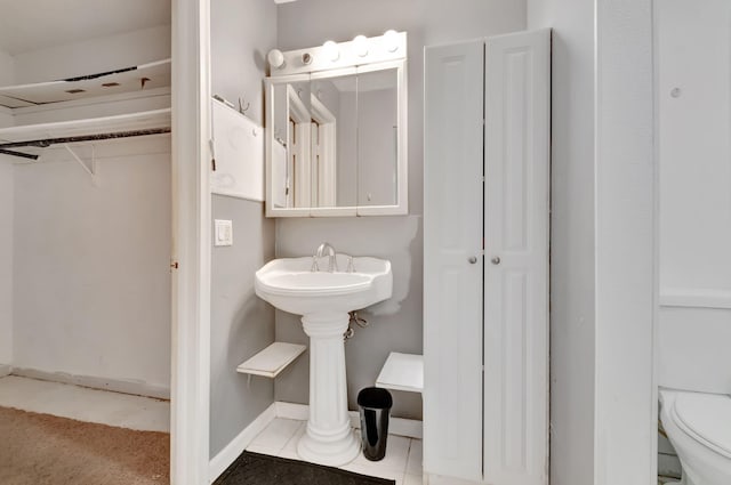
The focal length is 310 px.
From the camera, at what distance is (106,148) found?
2.13 m

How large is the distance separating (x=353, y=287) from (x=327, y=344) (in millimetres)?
387

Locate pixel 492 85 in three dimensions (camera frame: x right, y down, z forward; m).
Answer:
(0.50, -0.61, 1.22)

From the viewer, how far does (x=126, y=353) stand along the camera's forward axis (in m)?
2.15

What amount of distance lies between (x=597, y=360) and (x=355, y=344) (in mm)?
1210

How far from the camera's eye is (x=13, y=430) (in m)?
1.70

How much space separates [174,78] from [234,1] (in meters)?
0.57

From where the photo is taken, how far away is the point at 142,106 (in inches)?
81.5

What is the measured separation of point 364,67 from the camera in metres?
1.72

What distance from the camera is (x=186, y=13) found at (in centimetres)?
127

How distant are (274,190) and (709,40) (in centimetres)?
203

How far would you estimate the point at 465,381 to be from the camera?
1.25 m

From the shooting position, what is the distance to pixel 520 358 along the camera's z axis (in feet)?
3.95

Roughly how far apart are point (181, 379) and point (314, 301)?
630 mm

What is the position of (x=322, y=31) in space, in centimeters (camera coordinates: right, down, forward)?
(-25, -123, 183)

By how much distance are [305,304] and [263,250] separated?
63 cm

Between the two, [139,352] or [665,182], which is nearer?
[665,182]

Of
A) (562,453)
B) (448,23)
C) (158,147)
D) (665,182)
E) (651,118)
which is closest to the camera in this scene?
(651,118)

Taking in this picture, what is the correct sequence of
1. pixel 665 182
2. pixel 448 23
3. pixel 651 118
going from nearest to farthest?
pixel 651 118, pixel 665 182, pixel 448 23

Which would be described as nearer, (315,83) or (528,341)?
(528,341)

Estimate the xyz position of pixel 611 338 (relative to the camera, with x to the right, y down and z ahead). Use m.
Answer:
(0.65, 0.25, 0.82)

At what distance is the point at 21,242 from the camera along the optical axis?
2.36m
